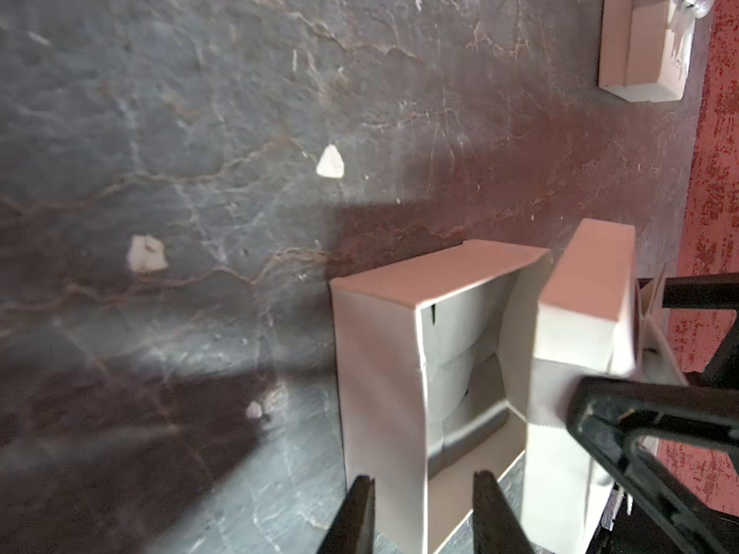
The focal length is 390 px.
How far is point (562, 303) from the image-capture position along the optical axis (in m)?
0.088

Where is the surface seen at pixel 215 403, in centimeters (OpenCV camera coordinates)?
(-3.5, 2.8, 9.9)

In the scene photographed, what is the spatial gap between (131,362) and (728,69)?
729 millimetres

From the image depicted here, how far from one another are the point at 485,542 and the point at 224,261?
0.254ft

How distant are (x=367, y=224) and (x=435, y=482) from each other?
3.49 inches

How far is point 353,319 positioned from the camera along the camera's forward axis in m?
0.110

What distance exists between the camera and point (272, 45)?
95mm

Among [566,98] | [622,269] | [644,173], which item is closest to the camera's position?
[622,269]

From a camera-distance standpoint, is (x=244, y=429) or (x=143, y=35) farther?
(x=244, y=429)

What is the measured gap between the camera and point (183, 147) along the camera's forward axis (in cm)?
8.6

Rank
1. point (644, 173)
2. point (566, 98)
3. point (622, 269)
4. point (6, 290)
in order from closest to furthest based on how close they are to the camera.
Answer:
point (6, 290)
point (622, 269)
point (566, 98)
point (644, 173)

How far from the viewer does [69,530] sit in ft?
0.277

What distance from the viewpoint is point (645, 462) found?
88 mm

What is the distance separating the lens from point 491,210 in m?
0.167

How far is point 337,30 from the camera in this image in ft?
0.345

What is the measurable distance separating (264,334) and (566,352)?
0.245ft

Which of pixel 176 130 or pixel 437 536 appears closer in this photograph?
pixel 176 130

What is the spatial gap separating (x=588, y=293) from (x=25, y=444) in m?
0.117

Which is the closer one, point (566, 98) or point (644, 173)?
point (566, 98)

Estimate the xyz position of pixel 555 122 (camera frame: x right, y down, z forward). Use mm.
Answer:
(99, -77, 196)

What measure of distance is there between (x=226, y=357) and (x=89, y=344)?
2.6 cm

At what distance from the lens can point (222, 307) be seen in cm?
9.7

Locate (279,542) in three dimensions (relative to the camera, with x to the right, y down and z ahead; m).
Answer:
(-0.024, 0.070, 0.117)
